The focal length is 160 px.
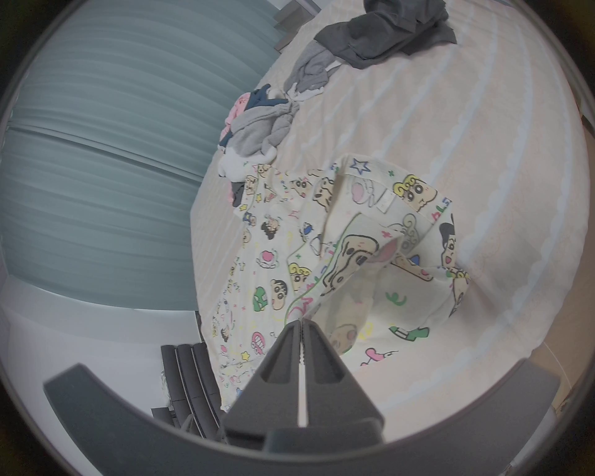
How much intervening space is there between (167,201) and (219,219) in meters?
0.972

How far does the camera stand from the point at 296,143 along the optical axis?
0.326 m

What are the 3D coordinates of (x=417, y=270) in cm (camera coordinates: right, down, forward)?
(10.6, 2.8, 12.0)

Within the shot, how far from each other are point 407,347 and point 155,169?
1.558 m

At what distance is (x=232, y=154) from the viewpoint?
36.5 centimetres

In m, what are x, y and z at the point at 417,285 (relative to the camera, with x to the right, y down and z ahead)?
(0.105, 0.041, 0.117)

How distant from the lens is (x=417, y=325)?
11.5 centimetres

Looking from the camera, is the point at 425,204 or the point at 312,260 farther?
the point at 312,260

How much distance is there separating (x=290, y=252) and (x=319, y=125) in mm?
264

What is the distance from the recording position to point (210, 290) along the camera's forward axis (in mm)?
526

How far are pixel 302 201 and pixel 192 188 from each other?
4.284 feet

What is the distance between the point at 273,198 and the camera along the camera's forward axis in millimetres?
295

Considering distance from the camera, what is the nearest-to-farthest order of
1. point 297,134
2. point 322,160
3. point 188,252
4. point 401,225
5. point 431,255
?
point 431,255 → point 401,225 → point 322,160 → point 297,134 → point 188,252

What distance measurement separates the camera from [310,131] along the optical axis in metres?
0.304

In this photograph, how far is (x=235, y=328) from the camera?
337mm

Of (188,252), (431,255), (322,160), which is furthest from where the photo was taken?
(188,252)

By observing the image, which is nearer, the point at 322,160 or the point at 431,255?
the point at 431,255

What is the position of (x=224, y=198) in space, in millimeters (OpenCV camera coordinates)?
(-285, -156, 586)

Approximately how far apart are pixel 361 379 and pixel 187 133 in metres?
1.515

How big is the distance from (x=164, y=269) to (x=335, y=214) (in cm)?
183.9

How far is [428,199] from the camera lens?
128 millimetres

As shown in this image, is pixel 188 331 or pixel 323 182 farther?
pixel 188 331

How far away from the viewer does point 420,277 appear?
0.384ft
